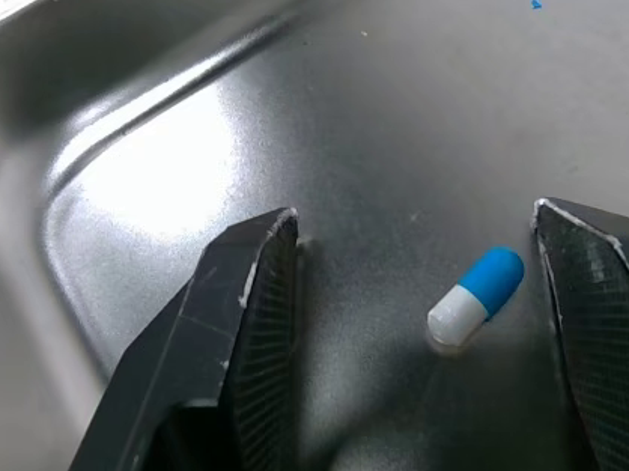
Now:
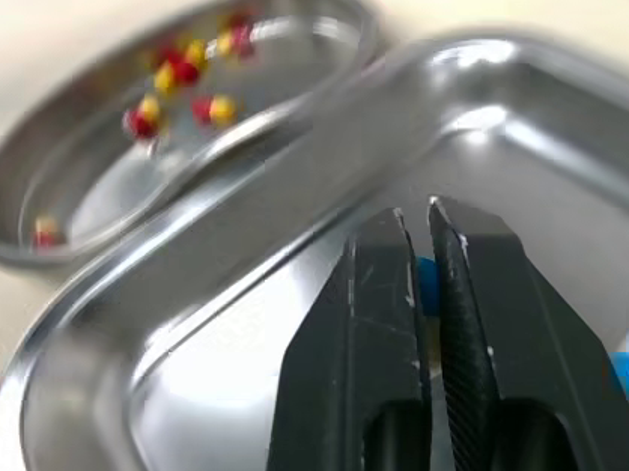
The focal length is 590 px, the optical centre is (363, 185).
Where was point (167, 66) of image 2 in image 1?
out of view
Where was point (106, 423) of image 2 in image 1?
[4, 233]
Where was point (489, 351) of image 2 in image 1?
on the gripper
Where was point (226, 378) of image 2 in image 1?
[197, 184]
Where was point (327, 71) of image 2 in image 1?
out of view
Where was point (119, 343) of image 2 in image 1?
[29, 120]
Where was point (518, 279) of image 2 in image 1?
on the gripper
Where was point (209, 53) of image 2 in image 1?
out of view
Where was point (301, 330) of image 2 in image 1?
on the gripper
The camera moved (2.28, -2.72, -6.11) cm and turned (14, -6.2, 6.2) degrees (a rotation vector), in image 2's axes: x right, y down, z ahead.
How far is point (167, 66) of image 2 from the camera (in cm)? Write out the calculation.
Same point in image 1: out of view, so can't triangulate
Depth by eye ~ 29.4 cm
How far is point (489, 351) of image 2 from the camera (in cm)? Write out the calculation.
Same point in image 1: it moves with the camera, so can't triangulate
Depth by eye ~ 6.3 cm
